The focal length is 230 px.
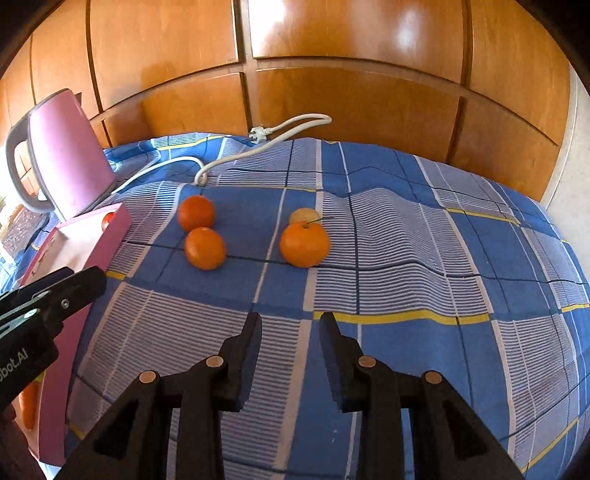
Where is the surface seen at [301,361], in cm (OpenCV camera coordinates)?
(0.7, 6.7, 13.7)

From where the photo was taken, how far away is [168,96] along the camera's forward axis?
1.025 feet

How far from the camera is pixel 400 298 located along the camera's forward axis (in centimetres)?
16.0

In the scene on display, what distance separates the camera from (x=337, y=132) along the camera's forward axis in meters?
0.352

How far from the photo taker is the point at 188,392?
0.059 meters

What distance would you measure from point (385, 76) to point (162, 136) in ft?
1.465

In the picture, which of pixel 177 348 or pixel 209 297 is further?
pixel 209 297

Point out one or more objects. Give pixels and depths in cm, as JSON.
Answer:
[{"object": "blue checked cloth", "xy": [405, 236], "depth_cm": 20.3}, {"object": "stemmed orange", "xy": [305, 243], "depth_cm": 17.5}]

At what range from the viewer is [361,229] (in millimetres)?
215

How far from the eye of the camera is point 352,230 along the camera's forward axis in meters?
0.214

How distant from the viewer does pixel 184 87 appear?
0.302 m

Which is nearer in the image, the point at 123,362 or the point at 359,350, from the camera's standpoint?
the point at 359,350

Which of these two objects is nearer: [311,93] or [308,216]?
[308,216]

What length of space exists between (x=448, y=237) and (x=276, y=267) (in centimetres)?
19.0

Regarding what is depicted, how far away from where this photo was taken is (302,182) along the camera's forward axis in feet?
0.914

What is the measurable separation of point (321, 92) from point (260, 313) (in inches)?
13.94

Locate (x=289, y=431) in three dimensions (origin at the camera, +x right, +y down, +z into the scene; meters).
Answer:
(0.000, 0.101, 0.103)

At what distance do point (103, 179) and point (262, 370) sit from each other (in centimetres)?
40.7
